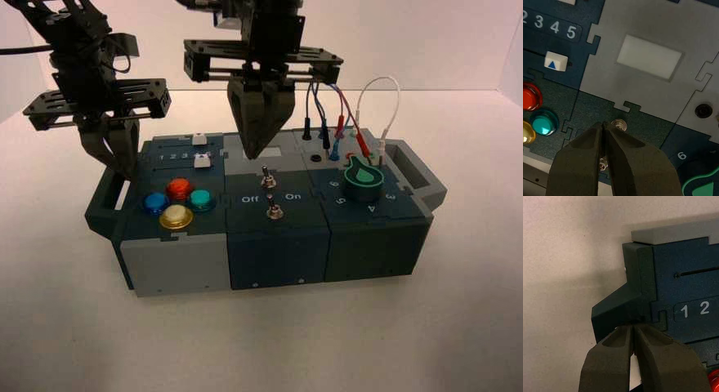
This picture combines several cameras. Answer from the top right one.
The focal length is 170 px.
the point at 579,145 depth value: 90 mm
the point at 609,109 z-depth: 177 mm
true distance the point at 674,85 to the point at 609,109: 64 mm
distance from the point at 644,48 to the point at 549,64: 87 mm
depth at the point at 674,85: 165 mm
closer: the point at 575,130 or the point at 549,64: the point at 549,64
